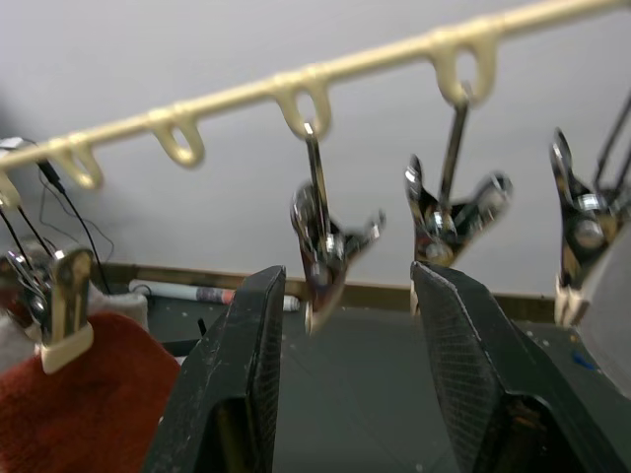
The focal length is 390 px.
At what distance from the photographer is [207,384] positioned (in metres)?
0.062

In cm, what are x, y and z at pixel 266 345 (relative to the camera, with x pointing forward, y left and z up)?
(7.2, 0.9, -2.1)

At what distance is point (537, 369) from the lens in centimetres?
6.2

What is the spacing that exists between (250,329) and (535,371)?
4.9 centimetres

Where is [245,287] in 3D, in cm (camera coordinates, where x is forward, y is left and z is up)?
(8.6, 1.6, -1.2)

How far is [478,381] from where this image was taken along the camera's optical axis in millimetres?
66

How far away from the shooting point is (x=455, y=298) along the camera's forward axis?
0.259ft

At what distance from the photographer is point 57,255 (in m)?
0.176

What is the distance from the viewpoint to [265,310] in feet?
0.252

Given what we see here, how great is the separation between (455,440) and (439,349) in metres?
0.018

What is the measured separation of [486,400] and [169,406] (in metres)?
0.052

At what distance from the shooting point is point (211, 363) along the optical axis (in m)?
0.066

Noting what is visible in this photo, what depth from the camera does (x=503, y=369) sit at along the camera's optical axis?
0.062 meters
